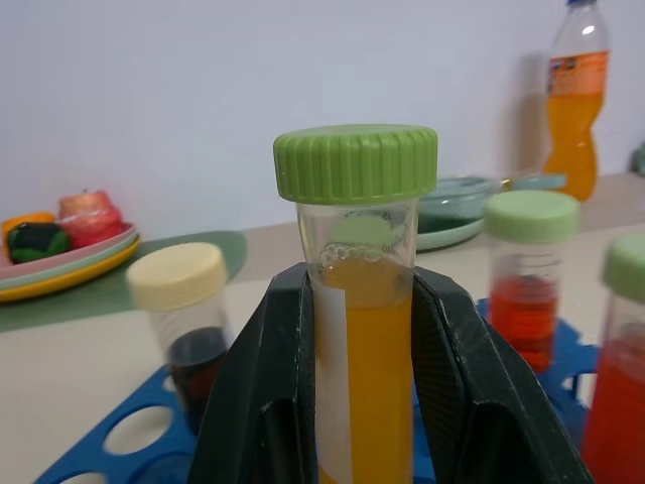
depth from camera for the yellow tube at (x=360, y=333)
=> 8.2 cm
Checking: how far is pixel (x=324, y=323) from my camera right now?
=> 8.5 cm
how far away is pixel (x=201, y=382) from the camera in this shot
=> 16.0 cm
Estimate depth: pixel (x=569, y=73).
=> 47.7 cm
Is it the case that pixel (x=341, y=427) lies farther from the camera than pixel (x=555, y=94)?
=> No
Tell me the distance from the viewpoint to pixel (x=321, y=424).
=> 9.2 cm
depth of pixel (x=182, y=410)
=> 16.6 cm
